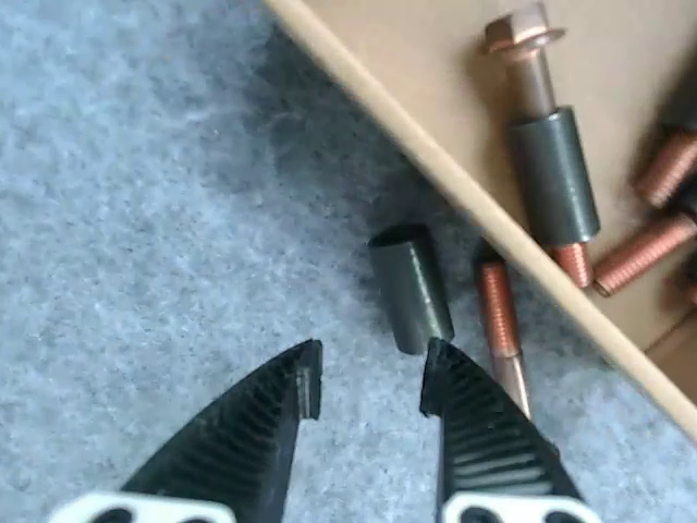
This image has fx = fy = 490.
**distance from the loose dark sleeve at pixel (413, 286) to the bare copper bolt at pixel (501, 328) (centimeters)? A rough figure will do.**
approximately 3 cm

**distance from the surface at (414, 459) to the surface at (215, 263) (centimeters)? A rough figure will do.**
approximately 9 cm

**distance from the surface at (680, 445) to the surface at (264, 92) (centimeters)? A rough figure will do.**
approximately 18 cm

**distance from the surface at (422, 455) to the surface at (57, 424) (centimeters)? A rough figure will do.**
approximately 12 cm

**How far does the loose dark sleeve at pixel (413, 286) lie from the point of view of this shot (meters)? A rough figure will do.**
approximately 0.14 m

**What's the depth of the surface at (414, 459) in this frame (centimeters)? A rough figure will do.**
approximately 17 cm

